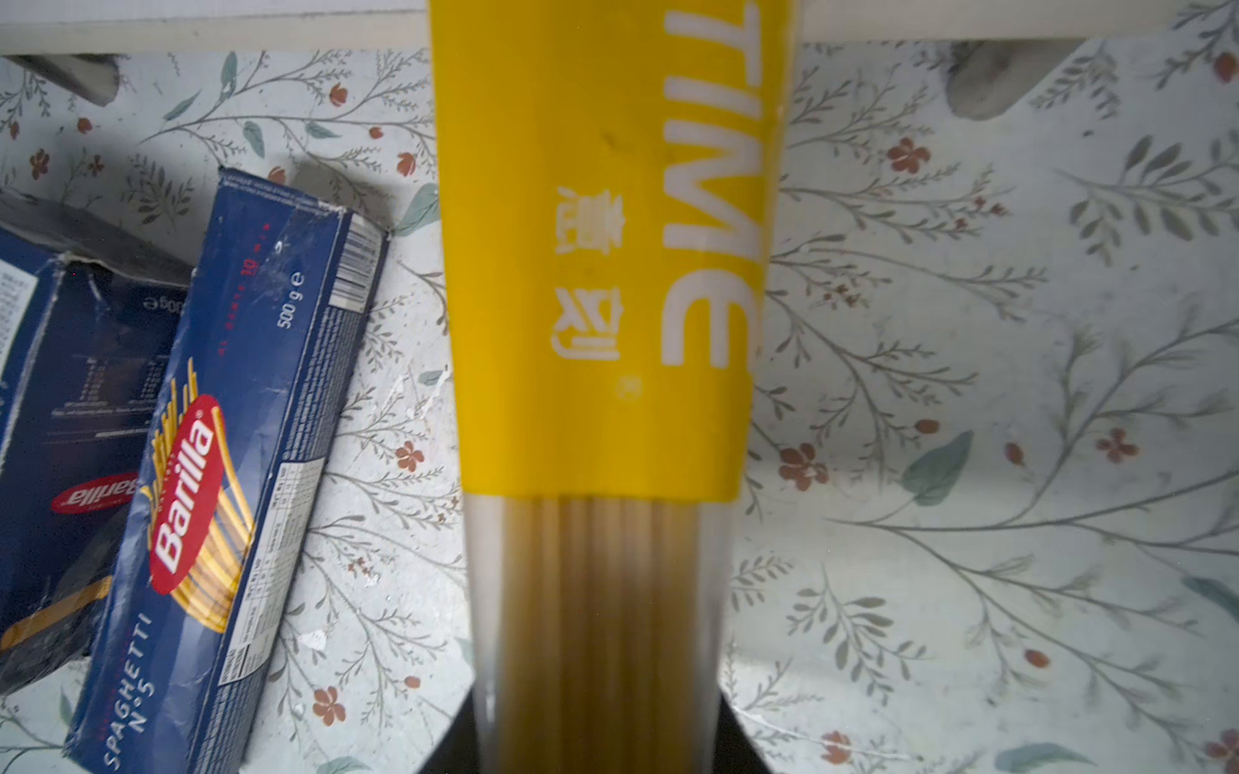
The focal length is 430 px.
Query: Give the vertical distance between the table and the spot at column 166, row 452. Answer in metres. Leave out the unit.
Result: 0.037
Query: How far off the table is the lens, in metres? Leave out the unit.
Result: 0.194
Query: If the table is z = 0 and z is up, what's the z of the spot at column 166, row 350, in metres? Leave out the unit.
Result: 0.033
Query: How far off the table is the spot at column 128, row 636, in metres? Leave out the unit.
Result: 0.037
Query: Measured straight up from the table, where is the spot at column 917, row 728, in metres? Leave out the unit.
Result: 0.000
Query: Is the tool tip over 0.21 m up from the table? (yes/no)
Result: no
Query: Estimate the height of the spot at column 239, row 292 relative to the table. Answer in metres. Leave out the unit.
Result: 0.040
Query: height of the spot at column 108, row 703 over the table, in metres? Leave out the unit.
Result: 0.037
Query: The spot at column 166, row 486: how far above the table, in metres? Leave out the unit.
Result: 0.039
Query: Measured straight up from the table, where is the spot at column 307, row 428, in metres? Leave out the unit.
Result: 0.023
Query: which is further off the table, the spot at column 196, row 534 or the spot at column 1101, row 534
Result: spot at column 196, row 534
